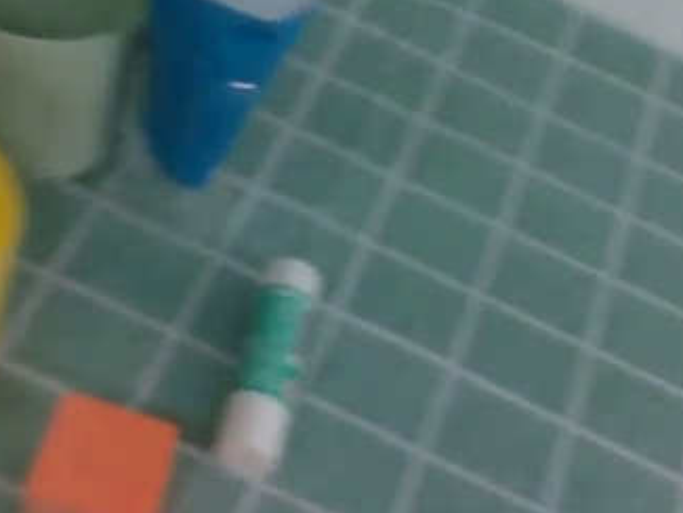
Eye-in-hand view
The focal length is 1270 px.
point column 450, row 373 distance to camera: 49 centimeters
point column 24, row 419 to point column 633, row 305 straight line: 25 centimeters
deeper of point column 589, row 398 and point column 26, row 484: point column 589, row 398
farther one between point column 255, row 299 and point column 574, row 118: point column 574, row 118
